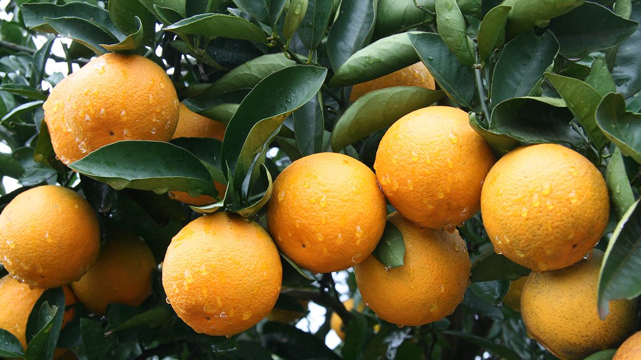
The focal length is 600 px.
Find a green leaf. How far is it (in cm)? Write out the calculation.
Position in the image: (147, 167)
Edges: (69, 165), (210, 176)
Apparent span = √((210 - 69)² + (176 - 165)²) = 141 px
Physical span ≈ 8.0 cm
Depth = focal length · physical span / apparent span = 600 · 8.0 / 141 = 34.0 cm
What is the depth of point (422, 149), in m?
0.336
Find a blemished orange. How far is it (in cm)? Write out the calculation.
Position in the image: (110, 105)
Edges: (47, 126), (173, 86)
Apparent span = √((173 - 47)² + (126 - 86)²) = 132 px
Physical span ≈ 8.1 cm
Depth = focal length · physical span / apparent span = 600 · 8.1 / 132 = 36.8 cm
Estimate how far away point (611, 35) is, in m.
0.359
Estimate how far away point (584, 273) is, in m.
0.334
